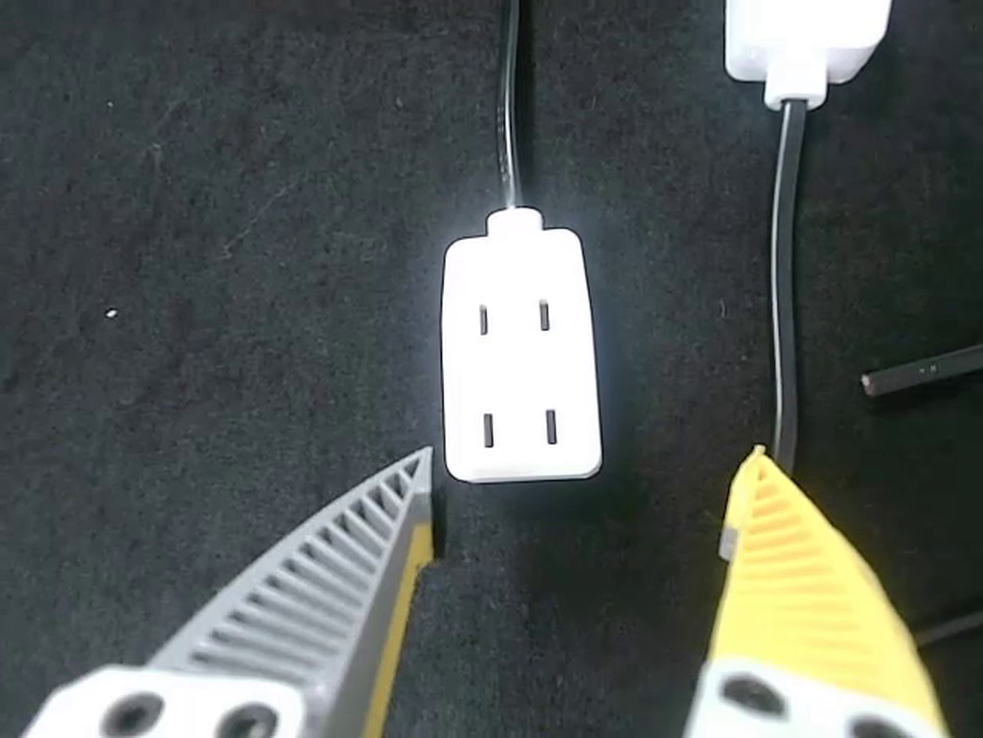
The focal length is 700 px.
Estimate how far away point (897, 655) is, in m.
0.08
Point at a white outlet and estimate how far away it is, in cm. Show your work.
Pixel: (516, 331)
Opposite edges: (512, 210), (524, 478)
Size in the image = √((524 - 512)² + (478 - 210)²) = 268 px
Physical size ≈ 5.6 cm
Distance = focal length · physical size / size in the image = 700 · 5.6 / 268 = 14.6 cm
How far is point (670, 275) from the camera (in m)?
0.15
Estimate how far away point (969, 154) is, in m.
0.14
